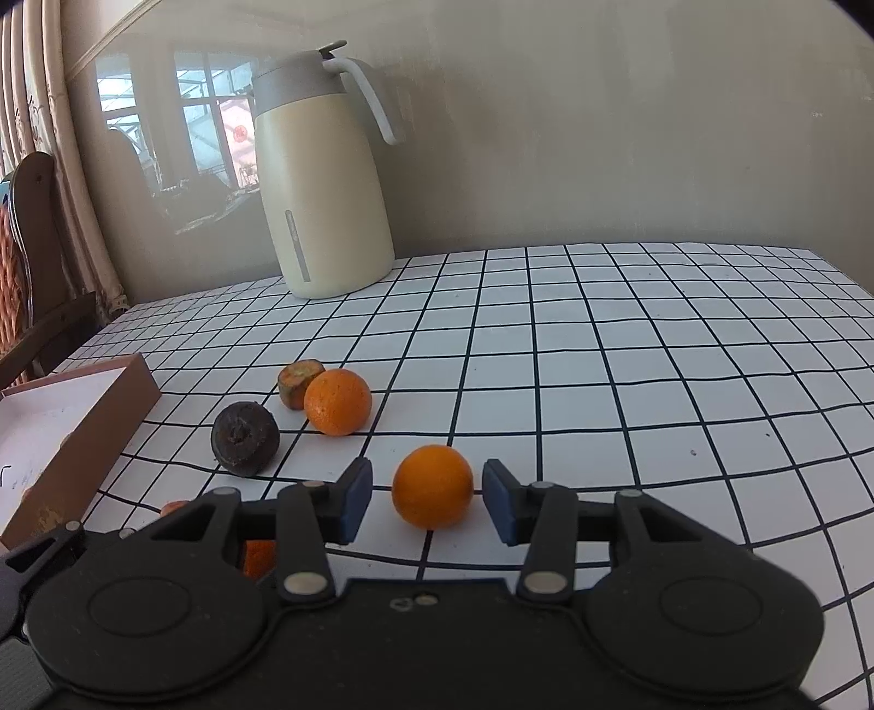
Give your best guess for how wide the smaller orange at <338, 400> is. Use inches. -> 1.5 inches.
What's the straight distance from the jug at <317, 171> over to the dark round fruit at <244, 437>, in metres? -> 0.279 metres.
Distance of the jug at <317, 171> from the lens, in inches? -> 14.2 inches.
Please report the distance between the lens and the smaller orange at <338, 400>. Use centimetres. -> 21.8 centimetres.
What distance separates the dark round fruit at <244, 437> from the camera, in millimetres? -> 211 millimetres.
